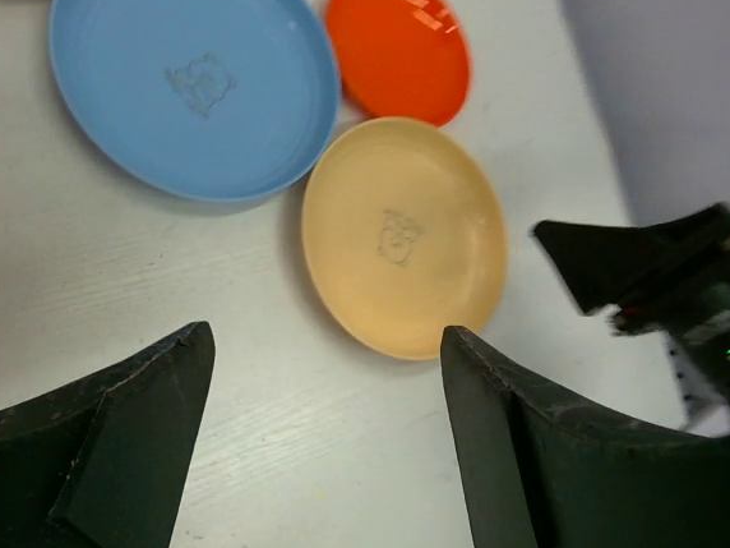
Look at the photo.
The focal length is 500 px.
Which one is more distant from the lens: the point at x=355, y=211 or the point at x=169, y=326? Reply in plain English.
The point at x=355, y=211 is the more distant one.
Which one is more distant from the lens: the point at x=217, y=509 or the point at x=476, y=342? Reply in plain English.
The point at x=217, y=509 is the more distant one.
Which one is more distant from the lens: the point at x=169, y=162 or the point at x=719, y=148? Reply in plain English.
The point at x=719, y=148 is the more distant one.
